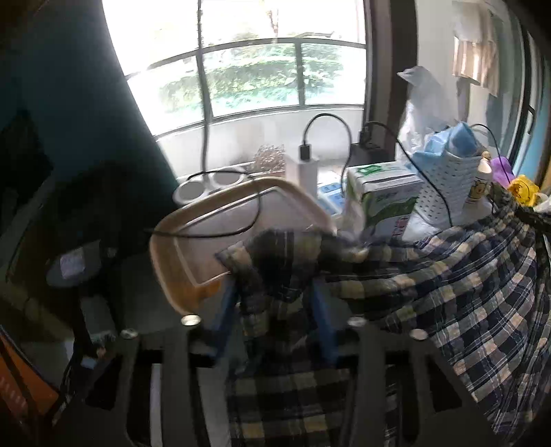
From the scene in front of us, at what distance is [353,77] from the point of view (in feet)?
4.781

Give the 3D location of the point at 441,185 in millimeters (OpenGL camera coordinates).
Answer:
(220, 56, -206)

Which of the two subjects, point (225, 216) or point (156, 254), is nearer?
point (156, 254)

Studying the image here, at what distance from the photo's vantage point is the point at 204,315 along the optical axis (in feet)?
0.276

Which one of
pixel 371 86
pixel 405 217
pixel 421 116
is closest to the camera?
pixel 405 217

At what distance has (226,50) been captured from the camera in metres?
1.153

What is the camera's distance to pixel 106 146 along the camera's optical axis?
0.475 ft

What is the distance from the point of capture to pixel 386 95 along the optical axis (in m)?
0.246

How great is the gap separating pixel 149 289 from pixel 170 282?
3.68 inches

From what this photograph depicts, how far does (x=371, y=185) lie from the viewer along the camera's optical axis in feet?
0.500

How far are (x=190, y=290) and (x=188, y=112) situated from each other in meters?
1.747

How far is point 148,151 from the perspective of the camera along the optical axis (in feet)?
0.583

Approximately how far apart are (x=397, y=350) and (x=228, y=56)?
1815 millimetres

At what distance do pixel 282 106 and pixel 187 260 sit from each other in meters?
1.783

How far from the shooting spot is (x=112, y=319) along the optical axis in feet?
0.455

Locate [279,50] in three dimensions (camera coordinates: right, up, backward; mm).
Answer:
(48, 1397, -1218)

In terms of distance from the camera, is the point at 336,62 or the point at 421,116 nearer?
the point at 421,116

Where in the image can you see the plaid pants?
(448, 292)
